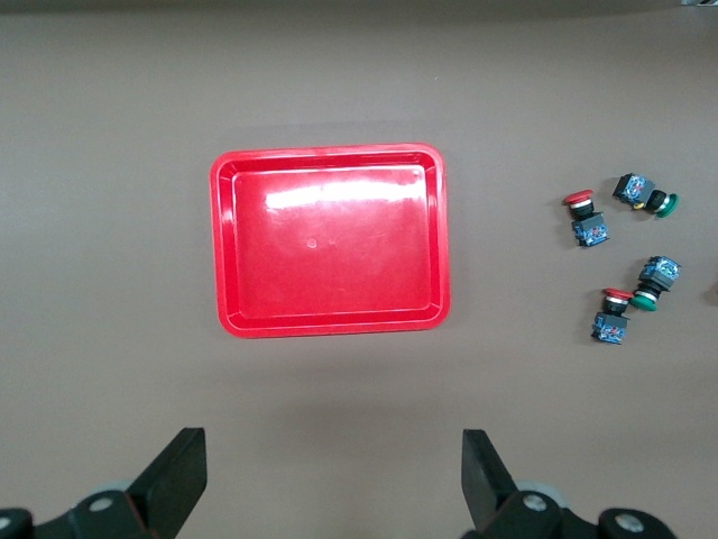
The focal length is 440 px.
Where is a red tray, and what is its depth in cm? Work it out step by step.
Location: (330, 243)
Opposite edges: (213, 246), (448, 235)
Size in pixels = sqrt((448 - 213)**2 + (246 - 235)**2) = 235 px
True size ~ 33.4 cm
Distance = focal length * true size / size in pixels = 440 * 33.4 / 235 = 62.5 cm
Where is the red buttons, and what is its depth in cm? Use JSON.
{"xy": [585, 217], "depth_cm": 62.9}
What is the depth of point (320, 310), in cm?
64.6
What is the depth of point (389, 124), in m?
0.64
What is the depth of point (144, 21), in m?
0.62
